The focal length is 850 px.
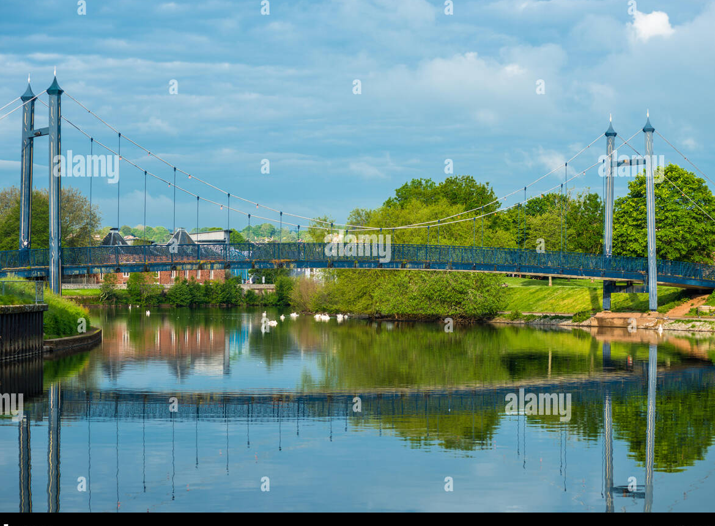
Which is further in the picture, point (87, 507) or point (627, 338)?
point (627, 338)

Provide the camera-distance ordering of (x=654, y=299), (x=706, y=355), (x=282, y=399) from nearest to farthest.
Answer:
1. (x=282, y=399)
2. (x=706, y=355)
3. (x=654, y=299)

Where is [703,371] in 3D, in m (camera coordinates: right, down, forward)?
(13.24, 4.15, 32.44)

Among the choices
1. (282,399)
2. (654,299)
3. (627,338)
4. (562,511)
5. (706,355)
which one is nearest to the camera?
(562,511)

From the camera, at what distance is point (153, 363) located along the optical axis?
37009 millimetres

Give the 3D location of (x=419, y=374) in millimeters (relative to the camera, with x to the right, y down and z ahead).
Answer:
(2338, 4212, 32038)

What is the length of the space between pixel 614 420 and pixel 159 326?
2094 inches

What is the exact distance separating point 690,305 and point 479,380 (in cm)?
3899

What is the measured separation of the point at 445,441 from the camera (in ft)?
60.5

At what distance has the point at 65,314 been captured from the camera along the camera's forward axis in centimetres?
4297

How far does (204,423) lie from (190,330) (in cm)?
4396

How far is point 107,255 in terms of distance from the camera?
4983cm

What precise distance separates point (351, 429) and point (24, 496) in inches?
337

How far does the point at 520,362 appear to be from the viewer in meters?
36.7

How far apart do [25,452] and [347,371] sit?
18.0 meters

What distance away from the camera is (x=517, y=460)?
1632 cm

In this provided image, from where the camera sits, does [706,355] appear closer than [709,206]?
Yes

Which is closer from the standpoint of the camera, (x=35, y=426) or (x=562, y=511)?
(x=562, y=511)

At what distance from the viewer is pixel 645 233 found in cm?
6816

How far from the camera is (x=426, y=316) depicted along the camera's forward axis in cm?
7806

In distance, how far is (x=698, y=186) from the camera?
68957mm

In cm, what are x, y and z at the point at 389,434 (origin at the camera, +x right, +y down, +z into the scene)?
(74, 393, 1935)

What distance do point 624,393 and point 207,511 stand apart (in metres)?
17.3
